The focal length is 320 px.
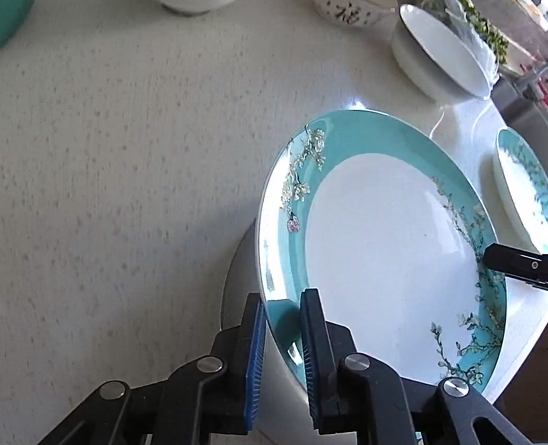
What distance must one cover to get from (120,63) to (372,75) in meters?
0.301

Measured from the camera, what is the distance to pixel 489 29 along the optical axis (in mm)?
471

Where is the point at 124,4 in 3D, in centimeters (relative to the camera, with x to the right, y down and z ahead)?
(-16.2, -23.2, 25.8)

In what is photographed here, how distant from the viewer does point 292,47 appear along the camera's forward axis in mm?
326

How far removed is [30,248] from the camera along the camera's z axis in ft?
0.533

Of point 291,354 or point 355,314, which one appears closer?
point 291,354

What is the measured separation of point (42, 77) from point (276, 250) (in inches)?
9.84

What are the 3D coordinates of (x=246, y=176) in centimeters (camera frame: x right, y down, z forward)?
(-2.1, -3.5, 24.2)

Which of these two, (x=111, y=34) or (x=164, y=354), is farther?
(x=111, y=34)

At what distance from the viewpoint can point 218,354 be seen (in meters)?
0.082

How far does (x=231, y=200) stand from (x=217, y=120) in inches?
2.82

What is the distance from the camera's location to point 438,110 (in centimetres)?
41.9

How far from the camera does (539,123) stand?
0.990 meters

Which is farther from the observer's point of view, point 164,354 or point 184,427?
point 164,354

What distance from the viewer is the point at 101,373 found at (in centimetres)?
15.6

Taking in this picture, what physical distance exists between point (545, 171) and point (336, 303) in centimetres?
148.0

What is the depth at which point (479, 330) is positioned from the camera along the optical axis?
0.177 m
